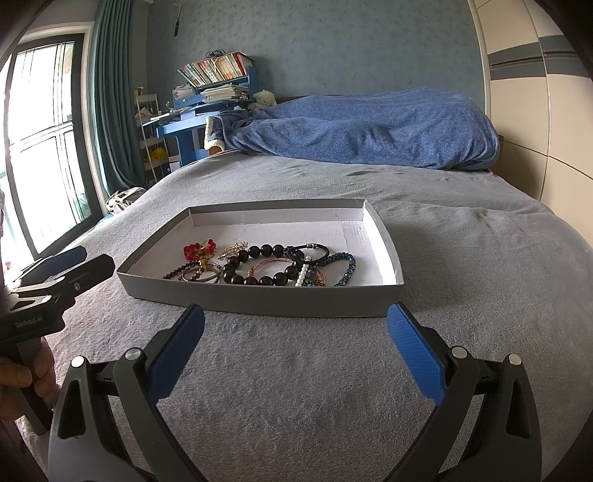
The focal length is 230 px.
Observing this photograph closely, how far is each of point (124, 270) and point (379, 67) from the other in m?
1.91

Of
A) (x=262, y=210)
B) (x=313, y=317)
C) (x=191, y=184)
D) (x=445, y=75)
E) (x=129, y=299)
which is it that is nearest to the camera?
(x=313, y=317)

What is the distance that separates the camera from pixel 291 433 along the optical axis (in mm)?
102

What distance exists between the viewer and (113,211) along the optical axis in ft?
4.34

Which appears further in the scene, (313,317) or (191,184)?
(191,184)

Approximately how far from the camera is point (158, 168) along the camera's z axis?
1.91m

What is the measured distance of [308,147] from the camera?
93.2 cm

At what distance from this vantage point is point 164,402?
115 mm

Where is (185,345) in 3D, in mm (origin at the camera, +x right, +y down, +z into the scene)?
(-45, 43, 82)

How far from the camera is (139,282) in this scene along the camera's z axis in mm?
195

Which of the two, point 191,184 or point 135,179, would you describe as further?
point 135,179

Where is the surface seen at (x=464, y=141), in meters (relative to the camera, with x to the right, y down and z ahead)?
(0.667, -0.399, 0.641)

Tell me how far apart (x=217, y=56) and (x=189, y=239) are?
1.87 metres

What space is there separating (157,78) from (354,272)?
258.9 centimetres

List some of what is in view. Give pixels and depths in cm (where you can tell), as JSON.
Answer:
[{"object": "blue beaded bracelet", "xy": [346, 266]}, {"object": "blue desk", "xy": [185, 126], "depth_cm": 139.1}, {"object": "blue blanket", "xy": [371, 129], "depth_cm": 85.3}]

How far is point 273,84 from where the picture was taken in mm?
1501

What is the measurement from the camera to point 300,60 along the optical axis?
135.8 cm

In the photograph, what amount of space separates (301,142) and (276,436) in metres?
1.01
